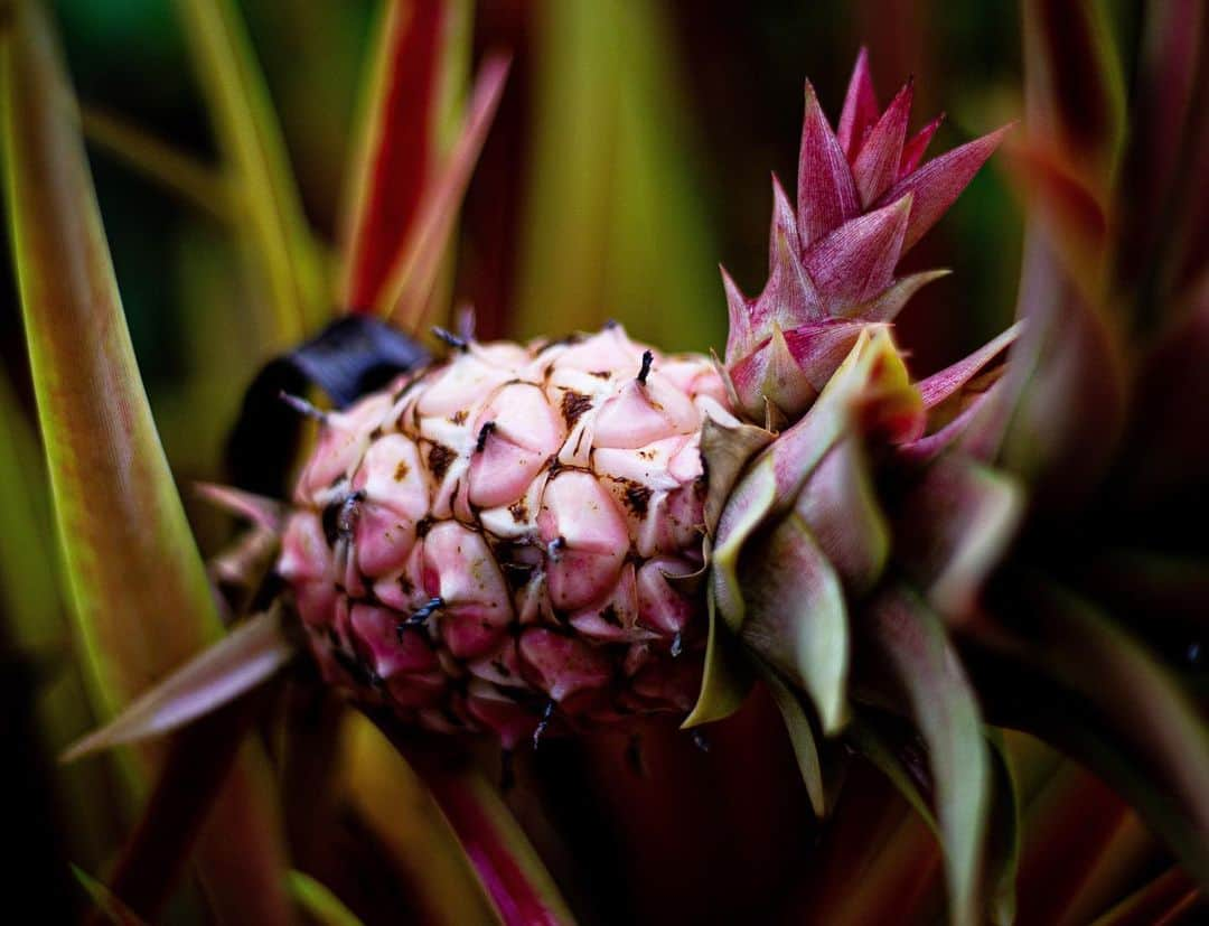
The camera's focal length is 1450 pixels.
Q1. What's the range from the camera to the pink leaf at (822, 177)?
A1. roughly 10.8 inches

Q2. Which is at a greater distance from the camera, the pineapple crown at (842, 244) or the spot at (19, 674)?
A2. the spot at (19, 674)

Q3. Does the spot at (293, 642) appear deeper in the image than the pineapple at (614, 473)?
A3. yep

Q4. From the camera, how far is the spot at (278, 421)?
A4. roughly 14.3 inches

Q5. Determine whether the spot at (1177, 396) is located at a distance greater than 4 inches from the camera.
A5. yep

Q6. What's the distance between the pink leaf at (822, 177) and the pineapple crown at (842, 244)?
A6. roughly 0.5 inches

